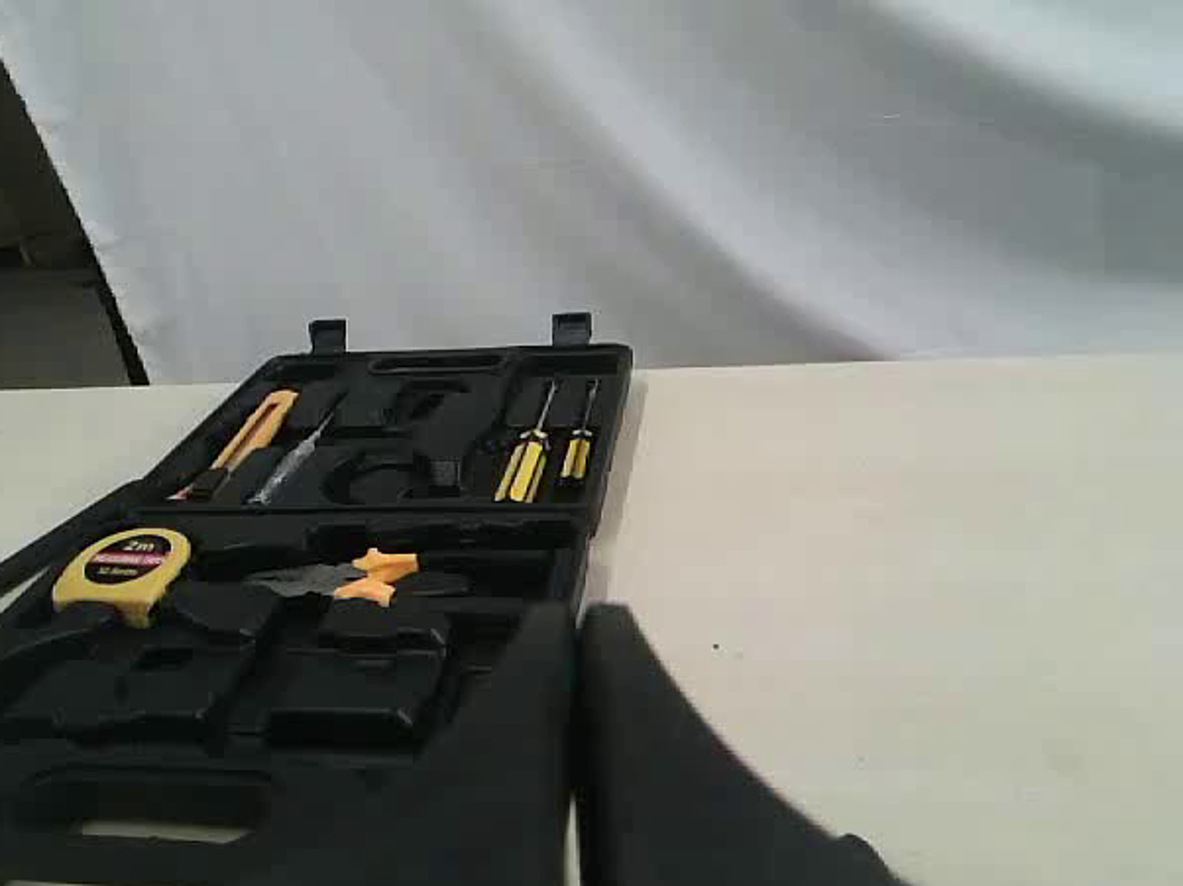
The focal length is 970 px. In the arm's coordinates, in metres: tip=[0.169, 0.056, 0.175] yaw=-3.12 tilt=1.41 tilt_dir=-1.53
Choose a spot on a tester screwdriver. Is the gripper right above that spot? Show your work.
Tester screwdriver: pixel (525, 466)
Going straight down, the gripper lands: below the image
Gap right in the image ~ -0.040 m
Gap up in the image ~ 0.377 m
Image right, in the arm's axes = (cos(yaw), sin(yaw)) = (cos(-3.12), sin(-3.12)) = (-1.000, -0.022)
Image up, in the arm's axes = (-sin(yaw), cos(yaw)) = (0.022, -1.000)
Move = gap right * image right + gap up * image up = -0.040 * (-1.000, -0.022) + 0.377 * (0.022, -1.000) = (0.048, -0.376) m
New position = tip + move = (0.169, 0.056) + (0.048, -0.376) = (0.217, -0.320) m
Distance to move = sqrt(0.048**2 + (-0.376)**2) = 0.379 m
Lined up (within 0.02 m)? 0.379 >= 0.02, so no
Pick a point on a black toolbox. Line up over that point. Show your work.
Black toolbox: pixel (260, 706)
Going straight down, the gripper lands: below the image
Gap right in the image ~ -0.148 m
Gap up in the image ~ 0.207 m
Image right, in the arm's axes = (cos(yaw), sin(yaw)) = (cos(-3.12), sin(-3.12)) = (-1.000, -0.022)
Image up, in the arm's axes = (-sin(yaw), cos(yaw)) = (0.022, -1.000)
Move = gap right * image right + gap up * image up = -0.148 * (-1.000, -0.022) + 0.207 * (0.022, -1.000) = (0.153, -0.204) m
New position = tip + move = (0.169, 0.056) + (0.153, -0.204) = (0.322, -0.148) m
Distance to move = sqrt(0.153**2 + (-0.204)**2) = 0.255 m
Lined up already (within 0.02 m)? 0.255 >= 0.02, so no
